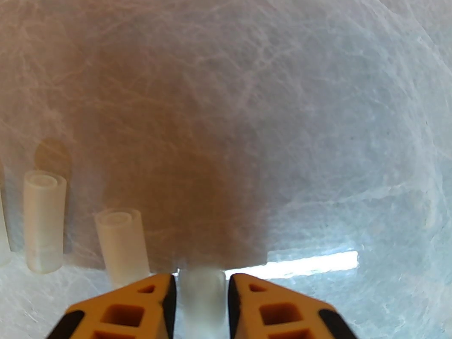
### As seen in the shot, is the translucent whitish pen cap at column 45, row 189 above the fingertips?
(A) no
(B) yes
(B)

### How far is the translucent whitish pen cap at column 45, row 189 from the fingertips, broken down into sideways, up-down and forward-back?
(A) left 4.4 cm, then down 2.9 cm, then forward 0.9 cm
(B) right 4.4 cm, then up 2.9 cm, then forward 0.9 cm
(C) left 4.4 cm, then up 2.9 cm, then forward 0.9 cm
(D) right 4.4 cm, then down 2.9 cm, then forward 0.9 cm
(C)

